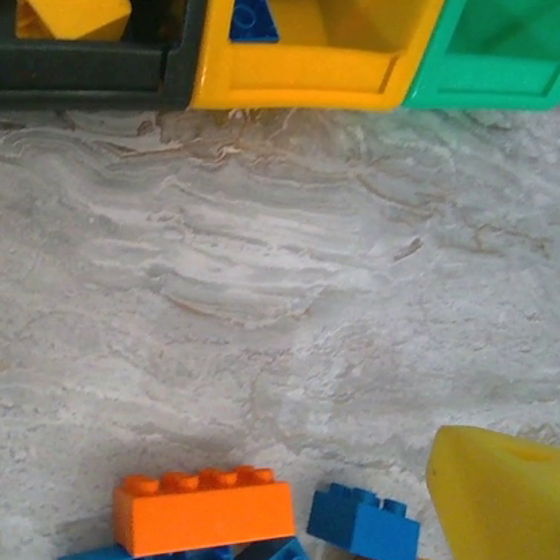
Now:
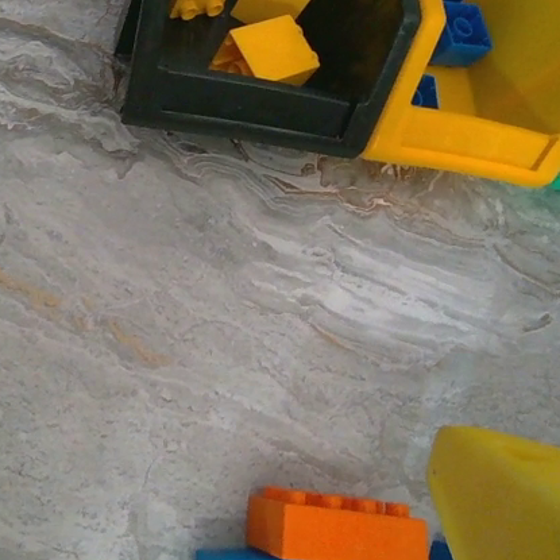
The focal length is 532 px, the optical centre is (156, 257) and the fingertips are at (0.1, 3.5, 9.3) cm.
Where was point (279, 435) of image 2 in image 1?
[140, 419]
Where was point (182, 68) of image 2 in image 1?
out of view
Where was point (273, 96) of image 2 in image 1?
[72, 56]
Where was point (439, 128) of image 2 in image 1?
[268, 64]
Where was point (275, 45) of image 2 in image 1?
out of view
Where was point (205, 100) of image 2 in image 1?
out of view
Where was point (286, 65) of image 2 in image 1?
[90, 18]
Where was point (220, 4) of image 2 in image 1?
out of view
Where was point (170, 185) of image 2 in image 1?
out of view
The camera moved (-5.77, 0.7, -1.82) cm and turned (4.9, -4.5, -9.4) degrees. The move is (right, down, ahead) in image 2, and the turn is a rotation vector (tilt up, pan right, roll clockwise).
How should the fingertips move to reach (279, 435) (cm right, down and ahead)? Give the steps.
In image 1: (140, 419)
Lens distortion: small
Corrected for the turn = (140, 419) rotated by (-4.9, 4.5, 9.4) degrees = (151, 468)
Disparity in x = 151 - 279 = -128 px
Pixels from centre = 151 - 156 = -5 px
Depth = (focal length × move right - pixels from centre × move ahead) / disparity = (532 × (-5.77) - (-5) × (-1.82)) / (-128) = (-3069.64 - 9.1) / (-128) = -3078.74 / (-128) = 24.1 cm
Right of the camera = (x - centre x) × depth / focal length = (279 - 156) × 24.1 / 532 = 5.6 cm
Down from the camera = (y - centre y) × depth / focal length = (435 - 257) × 24.1 / 532 = 8.1 cm
From the fingertips = (right, down, depth) - fingertips = (5.6, 8.1, 24.1) - (0.1, 3.5, 9.3) = (5.5, 4.6, 14.8) cm
Between the fingers? no
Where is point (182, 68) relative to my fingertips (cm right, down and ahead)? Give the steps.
In image 1: out of view, so can't triangulate
Estimated depth ≈ 22.4 cm
Right of the camera = (x - centre x) × depth / focal length = (182 - 156) × 22.4 / 532 = 1.1 cm
Down from the camera = (y - centre y) × depth / focal length = (68 - 257) × 22.4 / 532 = -8.0 cm
From the fingertips = (right, down, depth) - fingertips = (1.1, -8.0, 22.4) - (0.1, 3.5, 9.3) = (1.0, -11.5, 13.1) cm
Between the fingers? no
